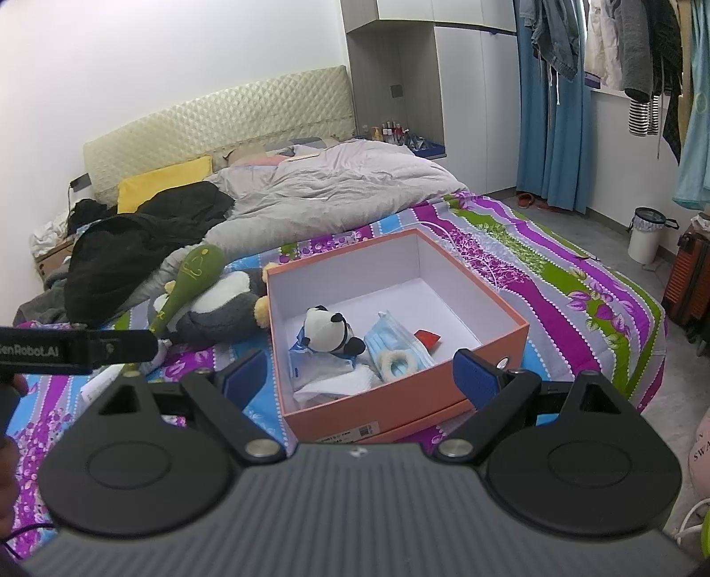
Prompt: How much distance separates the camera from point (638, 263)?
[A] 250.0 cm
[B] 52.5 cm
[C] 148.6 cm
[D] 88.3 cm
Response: [C] 148.6 cm

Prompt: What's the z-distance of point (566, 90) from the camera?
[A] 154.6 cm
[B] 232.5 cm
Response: [A] 154.6 cm

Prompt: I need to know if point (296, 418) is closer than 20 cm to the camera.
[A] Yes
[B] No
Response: [B] No

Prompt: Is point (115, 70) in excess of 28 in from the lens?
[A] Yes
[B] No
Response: [A] Yes

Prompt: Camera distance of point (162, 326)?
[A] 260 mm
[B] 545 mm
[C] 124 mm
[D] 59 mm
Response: [B] 545 mm

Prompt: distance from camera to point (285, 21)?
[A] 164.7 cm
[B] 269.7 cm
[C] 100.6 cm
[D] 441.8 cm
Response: [A] 164.7 cm

